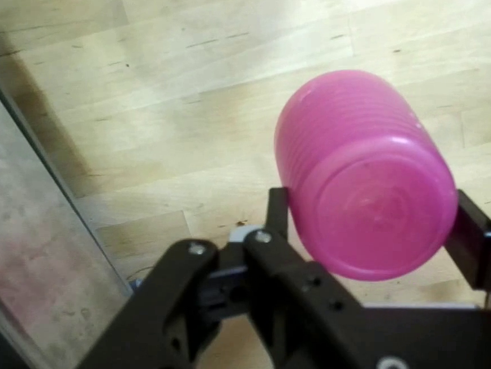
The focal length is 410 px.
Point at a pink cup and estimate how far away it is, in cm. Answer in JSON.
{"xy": [366, 179], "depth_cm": 13.8}
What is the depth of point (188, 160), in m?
0.265
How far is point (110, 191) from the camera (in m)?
0.271
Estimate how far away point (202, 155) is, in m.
0.263
